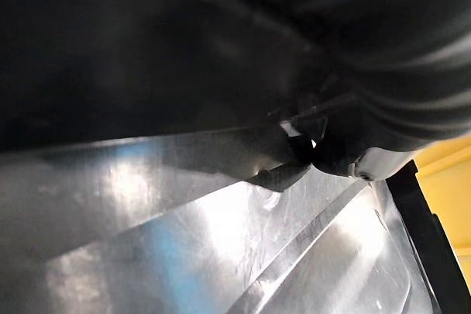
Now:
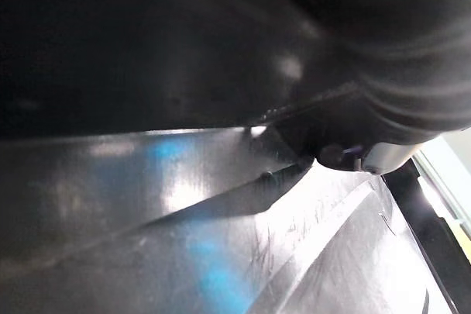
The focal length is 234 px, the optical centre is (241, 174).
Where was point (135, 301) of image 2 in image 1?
out of view
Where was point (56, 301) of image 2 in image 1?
out of view
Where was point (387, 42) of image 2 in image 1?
on the gripper
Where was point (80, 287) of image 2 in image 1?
out of view
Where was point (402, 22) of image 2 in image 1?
on the gripper
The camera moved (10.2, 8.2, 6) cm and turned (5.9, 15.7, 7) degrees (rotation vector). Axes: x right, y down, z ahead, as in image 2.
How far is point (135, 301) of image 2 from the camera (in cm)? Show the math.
In image 1: out of view, so can't triangulate
Estimated depth ≈ 7.8 cm
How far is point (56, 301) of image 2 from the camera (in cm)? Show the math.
In image 1: out of view, so can't triangulate
Estimated depth ≈ 6.7 cm
